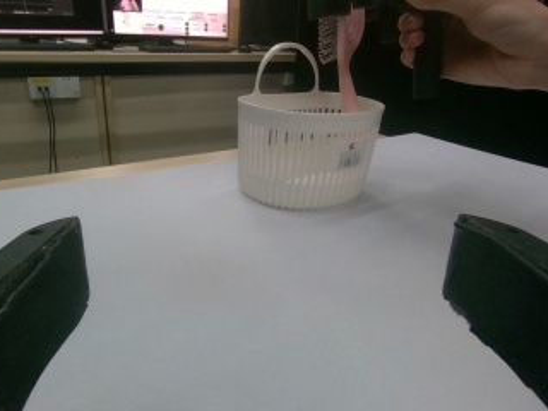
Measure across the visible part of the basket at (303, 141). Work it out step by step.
Physical size ≈ 14.2 cm
Edge pixels: (238, 112), (372, 148)
Size in the image = √((372 - 238)² + (148 - 112)²) = 139 px
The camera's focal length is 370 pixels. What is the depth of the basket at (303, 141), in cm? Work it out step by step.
Distance from the camera = focal length × physical size / size in the image = 370 × 14.2 / 139 = 37.8 cm
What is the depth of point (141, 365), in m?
0.202
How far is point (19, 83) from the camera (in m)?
1.251
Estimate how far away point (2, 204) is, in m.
0.372
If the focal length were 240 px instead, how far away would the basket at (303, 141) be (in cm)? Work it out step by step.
Distance from the camera = focal length × physical size / size in the image = 240 × 14.2 / 139 = 24.5 cm
